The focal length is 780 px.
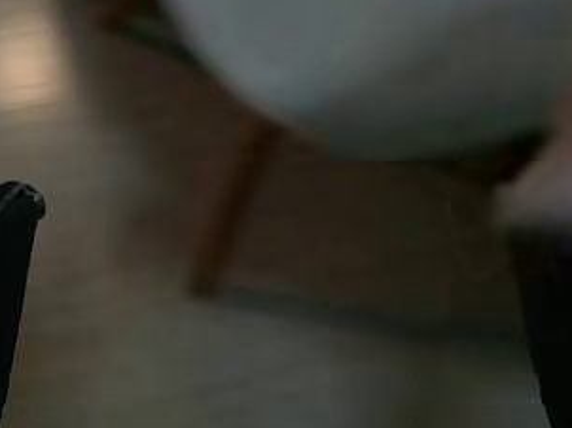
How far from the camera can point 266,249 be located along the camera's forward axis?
0.903 metres

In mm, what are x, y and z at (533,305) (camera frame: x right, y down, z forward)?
(28, 10, 93)

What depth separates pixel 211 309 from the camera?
0.860 meters

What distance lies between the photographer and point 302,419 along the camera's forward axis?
83.9cm

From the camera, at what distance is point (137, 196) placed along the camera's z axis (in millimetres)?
908

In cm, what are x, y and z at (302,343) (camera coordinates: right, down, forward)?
(1.6, 13.9, 86.2)

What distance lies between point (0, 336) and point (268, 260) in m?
0.811

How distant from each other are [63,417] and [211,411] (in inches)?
6.03

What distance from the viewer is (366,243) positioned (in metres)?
0.922

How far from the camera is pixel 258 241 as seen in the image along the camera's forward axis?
90.9 centimetres

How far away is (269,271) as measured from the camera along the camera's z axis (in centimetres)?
89.5

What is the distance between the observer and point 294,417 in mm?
839

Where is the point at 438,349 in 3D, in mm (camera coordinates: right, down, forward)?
(165, 146, 884)

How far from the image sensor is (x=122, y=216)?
885 millimetres

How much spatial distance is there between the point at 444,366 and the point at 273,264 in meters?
0.214
